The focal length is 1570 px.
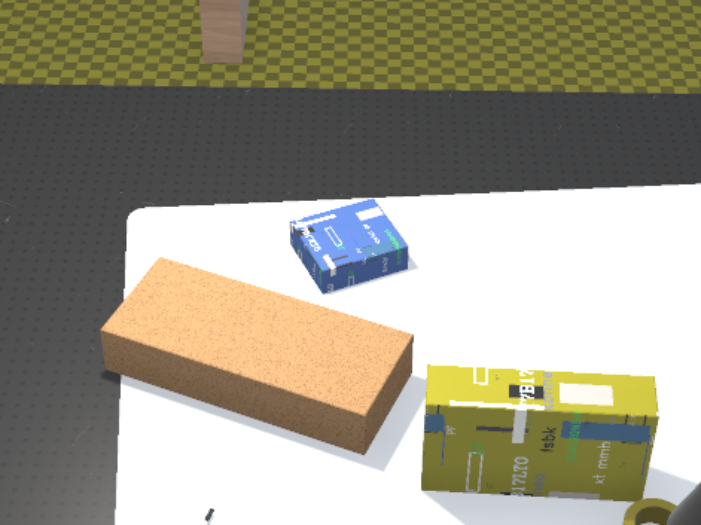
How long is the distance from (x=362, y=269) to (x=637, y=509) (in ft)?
1.086

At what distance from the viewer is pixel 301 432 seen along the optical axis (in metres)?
1.214

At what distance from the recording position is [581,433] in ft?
3.681

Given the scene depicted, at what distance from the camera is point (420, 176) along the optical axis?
1461 millimetres

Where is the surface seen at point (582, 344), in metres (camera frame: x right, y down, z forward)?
(0.192, 0.068, 1.294)

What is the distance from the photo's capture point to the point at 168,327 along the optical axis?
124.0 centimetres

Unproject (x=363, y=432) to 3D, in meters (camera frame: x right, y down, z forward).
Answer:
(0.010, 0.128, 1.183)

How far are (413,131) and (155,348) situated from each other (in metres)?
0.407

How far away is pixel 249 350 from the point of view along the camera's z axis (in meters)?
1.221

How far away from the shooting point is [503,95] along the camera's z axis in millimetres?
1558

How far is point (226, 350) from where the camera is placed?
1.221 meters

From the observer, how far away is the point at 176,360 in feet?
4.012

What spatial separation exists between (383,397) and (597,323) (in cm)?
21.8

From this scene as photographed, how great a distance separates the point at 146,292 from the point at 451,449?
293 millimetres

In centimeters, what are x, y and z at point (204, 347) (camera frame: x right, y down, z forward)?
(-11.4, 6.6, 122.3)

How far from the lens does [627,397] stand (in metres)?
1.119

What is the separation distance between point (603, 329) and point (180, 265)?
355mm
